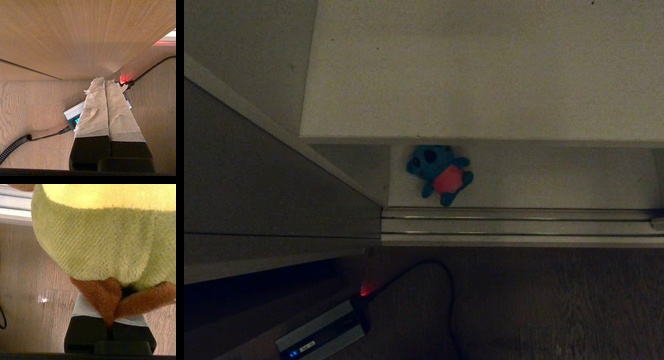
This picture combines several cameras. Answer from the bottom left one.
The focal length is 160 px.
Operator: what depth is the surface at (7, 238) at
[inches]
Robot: 22.3 in.
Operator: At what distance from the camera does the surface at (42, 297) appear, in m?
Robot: 0.573 m.
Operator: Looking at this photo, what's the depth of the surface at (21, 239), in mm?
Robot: 569 mm.
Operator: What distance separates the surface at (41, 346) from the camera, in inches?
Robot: 22.5 in.
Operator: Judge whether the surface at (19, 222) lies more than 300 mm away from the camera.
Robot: Yes.
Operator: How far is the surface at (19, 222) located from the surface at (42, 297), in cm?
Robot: 28.1 cm.
